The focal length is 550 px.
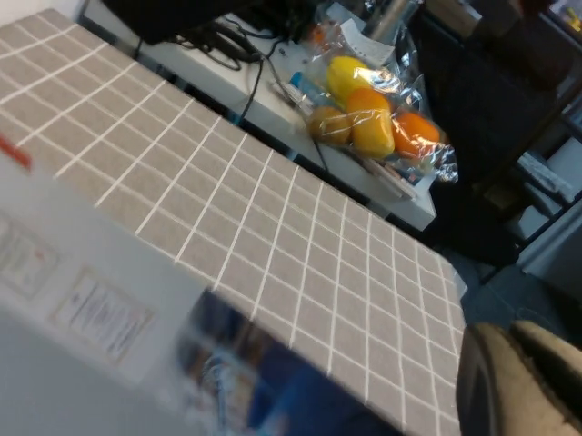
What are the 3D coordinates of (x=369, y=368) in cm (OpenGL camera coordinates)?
(7.4, -12.9, -49.5)

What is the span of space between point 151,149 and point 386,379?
12.46 inches

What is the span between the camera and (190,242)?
0.48 metres

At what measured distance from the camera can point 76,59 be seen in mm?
601

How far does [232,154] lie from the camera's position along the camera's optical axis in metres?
0.63

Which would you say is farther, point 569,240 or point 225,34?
point 569,240

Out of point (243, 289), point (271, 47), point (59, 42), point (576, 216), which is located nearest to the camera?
point (243, 289)

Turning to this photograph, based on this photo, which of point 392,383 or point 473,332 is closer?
point 473,332

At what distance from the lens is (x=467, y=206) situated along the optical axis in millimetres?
2071

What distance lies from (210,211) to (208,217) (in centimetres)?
1.1

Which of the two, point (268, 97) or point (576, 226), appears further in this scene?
point (576, 226)

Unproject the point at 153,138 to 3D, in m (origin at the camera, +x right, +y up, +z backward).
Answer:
(-0.139, 0.090, -0.571)

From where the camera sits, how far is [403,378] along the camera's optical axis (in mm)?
512

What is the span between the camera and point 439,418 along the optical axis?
498mm

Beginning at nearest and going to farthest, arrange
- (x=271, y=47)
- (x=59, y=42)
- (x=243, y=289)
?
(x=243, y=289) → (x=59, y=42) → (x=271, y=47)

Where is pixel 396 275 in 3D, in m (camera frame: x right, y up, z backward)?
(0.127, -0.059, -0.646)

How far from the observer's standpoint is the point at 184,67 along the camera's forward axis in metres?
0.72

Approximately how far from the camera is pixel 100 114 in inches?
21.61

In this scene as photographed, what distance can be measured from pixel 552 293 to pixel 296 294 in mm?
2597

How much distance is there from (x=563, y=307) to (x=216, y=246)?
8.618ft

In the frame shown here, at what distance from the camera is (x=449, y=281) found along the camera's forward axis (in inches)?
28.22

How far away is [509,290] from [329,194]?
6.658ft

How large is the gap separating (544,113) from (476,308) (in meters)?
0.78
